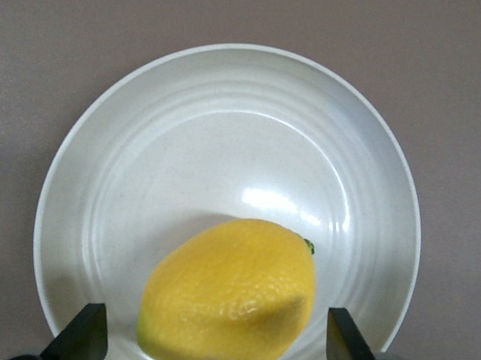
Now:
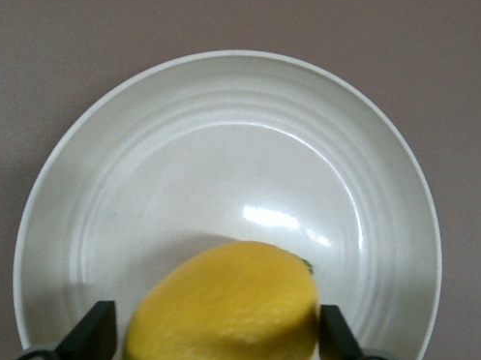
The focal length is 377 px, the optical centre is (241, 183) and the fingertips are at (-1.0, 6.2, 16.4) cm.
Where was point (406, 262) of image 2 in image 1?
[389, 239]
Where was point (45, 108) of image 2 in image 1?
[56, 98]
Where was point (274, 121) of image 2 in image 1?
[267, 109]
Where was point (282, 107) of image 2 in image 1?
[274, 96]
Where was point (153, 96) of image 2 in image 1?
[155, 87]
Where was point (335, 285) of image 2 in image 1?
[323, 260]
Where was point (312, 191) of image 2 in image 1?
[302, 173]
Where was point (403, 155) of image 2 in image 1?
[386, 140]
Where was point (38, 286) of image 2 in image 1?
[55, 260]
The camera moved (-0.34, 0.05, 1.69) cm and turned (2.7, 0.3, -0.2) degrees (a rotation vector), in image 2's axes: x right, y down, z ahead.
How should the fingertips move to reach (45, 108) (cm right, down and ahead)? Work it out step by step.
In image 1: (56, 98)
Lens distortion: small
Corrected for the turn = (56, 98) rotated by (-2.7, -0.3, 0.2) degrees = (56, 116)
Shift in x = 56 − 45 = 11 px
Pixels from centre = 56 − 241 = -185 px
Depth = (focal length × move right − pixels from centre × move ahead) ÷ shift = (377 × (-0.34) − (-185) × 1.69) ÷ 11 = (-128.18 − (-312.65)) ÷ 11 = 184.47 ÷ 11 = 16.8 cm
Right of the camera = (x − centre x) × depth ÷ focal length = (45 − 241) × 16.8 ÷ 377 = -8.7 cm
Down from the camera = (y − centre y) × depth ÷ focal length = (108 − 183) × 16.8 ÷ 377 = -3.3 cm
From the fingertips = (right, down, depth) − fingertips = (-8.7, -3.3, 16.8) − (-1.0, 6.2, 16.4) = (-7.7, -9.5, 0.4) cm
Would the fingertips close on that exact spot? no
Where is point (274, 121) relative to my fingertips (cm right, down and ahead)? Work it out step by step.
In image 1: (267, 109)
Lens distortion: small
Corrected for the turn = (267, 109) rotated by (-2.7, -0.3, 0.2) degrees = (265, 127)
Shift in x = 265 − 274 = -9 px, too small to triangulate
Estimated depth ≈ 19.1 cm
Right of the camera = (x − centre x) × depth ÷ focal length = (274 − 241) × 19.1 ÷ 377 = 1.7 cm
Down from the camera = (y − centre y) × depth ÷ focal length = (121 − 183) × 19.1 ÷ 377 = -3.1 cm
From the fingertips = (right, down, depth) − fingertips = (1.7, -3.1, 19.1) − (-1.0, 6.2, 16.4) = (2.7, -9.3, 2.7) cm
Would the fingertips close on that exact spot? no
